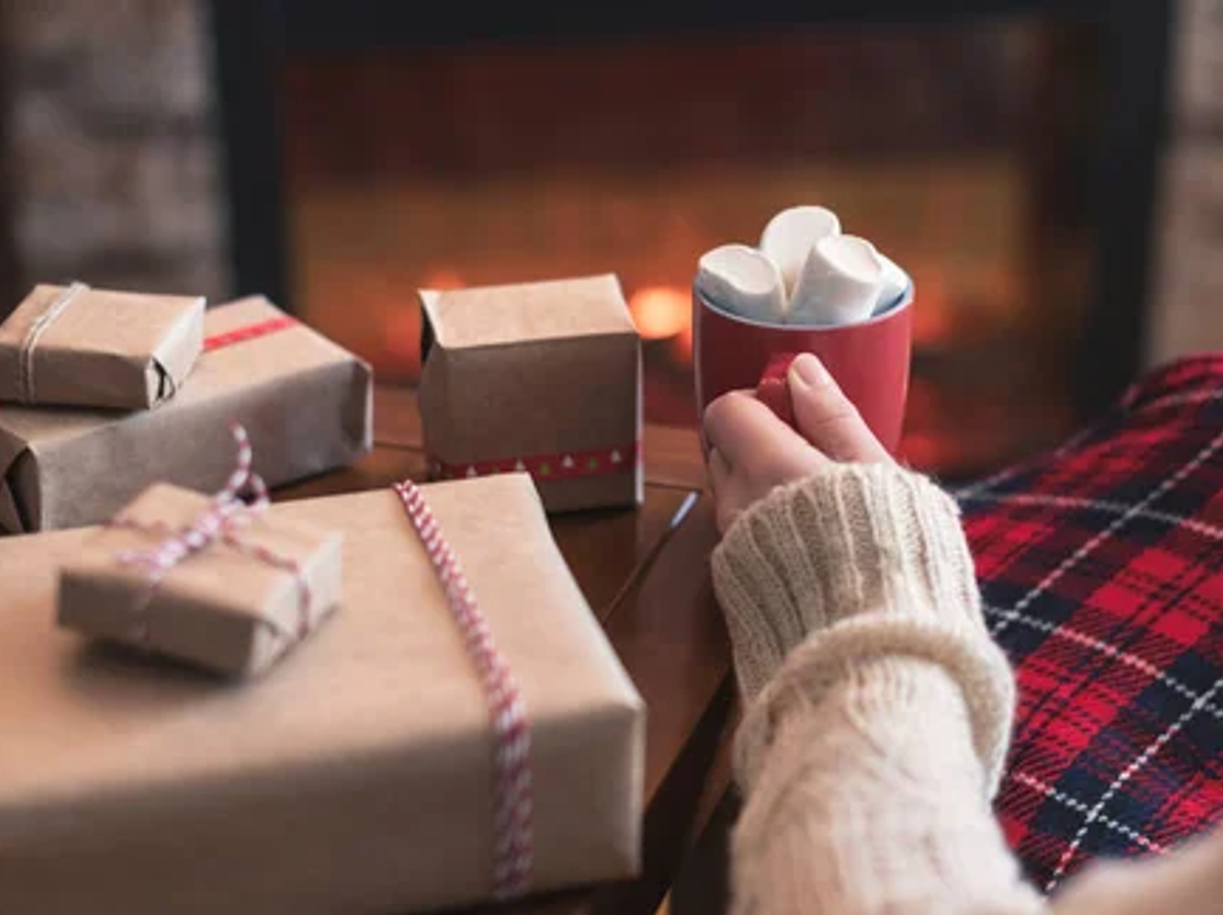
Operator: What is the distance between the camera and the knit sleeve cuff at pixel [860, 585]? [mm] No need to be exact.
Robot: As far as I can tell, the knit sleeve cuff at pixel [860, 585] is 1000mm from the camera.
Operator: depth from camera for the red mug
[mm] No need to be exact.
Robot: Along the camera's viewing axis, the red mug is 1099mm out.
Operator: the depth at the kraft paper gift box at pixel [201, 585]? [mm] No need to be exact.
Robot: The distance from the camera to the kraft paper gift box at pixel [201, 585] is 895mm.
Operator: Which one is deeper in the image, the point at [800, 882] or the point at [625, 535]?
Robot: Checking the point at [625, 535] against the point at [800, 882], the farther from the camera turns out to be the point at [625, 535].
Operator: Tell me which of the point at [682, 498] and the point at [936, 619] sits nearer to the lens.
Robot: When the point at [682, 498] and the point at [936, 619] are compared by distance to the camera, the closer is the point at [936, 619].
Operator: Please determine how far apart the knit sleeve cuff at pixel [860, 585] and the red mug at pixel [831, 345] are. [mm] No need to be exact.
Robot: Between the knit sleeve cuff at pixel [860, 585] and the red mug at pixel [831, 345], the distance is 135mm.
